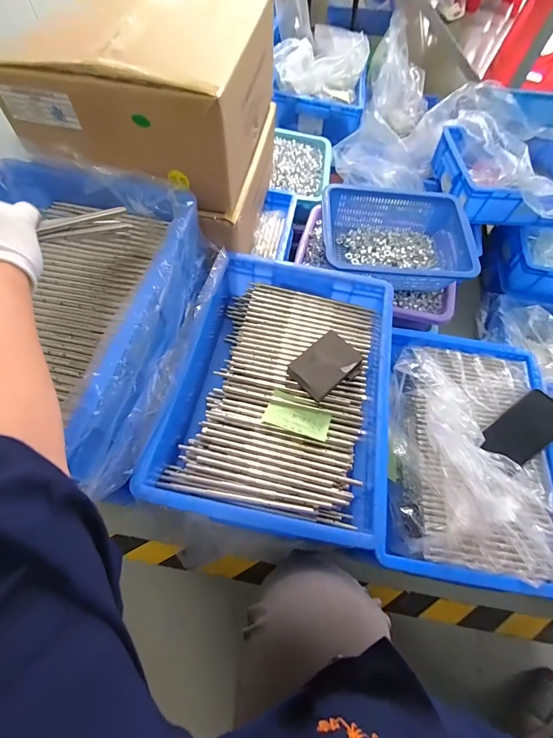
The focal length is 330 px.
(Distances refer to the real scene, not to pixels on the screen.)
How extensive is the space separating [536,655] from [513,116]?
4.292 feet

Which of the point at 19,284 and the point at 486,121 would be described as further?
the point at 486,121

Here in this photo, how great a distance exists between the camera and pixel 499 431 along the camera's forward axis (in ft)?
1.925

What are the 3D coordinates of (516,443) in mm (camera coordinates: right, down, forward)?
(416, 129, 564)

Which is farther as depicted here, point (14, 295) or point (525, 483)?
point (525, 483)

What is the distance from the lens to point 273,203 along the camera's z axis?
823 mm

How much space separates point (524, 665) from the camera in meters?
0.651

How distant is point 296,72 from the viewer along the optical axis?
3.214 feet

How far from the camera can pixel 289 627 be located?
1.114 feet

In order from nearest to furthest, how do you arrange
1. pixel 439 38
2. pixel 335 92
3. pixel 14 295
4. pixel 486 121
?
pixel 14 295, pixel 486 121, pixel 335 92, pixel 439 38

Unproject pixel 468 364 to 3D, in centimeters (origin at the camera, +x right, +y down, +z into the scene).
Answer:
(36.4, -0.9, 61.9)

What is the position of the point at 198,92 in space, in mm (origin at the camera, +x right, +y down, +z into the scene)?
(-92, -325, 383)

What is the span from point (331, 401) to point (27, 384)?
37.5cm

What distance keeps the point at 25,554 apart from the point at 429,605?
0.824m

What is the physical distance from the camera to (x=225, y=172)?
1.524ft

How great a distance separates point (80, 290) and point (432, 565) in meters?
0.604

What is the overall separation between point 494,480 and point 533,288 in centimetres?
72.3

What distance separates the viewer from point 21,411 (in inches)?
8.29

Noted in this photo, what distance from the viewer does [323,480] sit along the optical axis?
1.424 feet

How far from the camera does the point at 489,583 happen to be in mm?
443

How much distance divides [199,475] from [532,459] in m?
0.540

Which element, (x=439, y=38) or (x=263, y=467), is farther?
(x=439, y=38)

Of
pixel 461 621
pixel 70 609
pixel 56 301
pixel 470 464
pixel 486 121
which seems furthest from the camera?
pixel 486 121
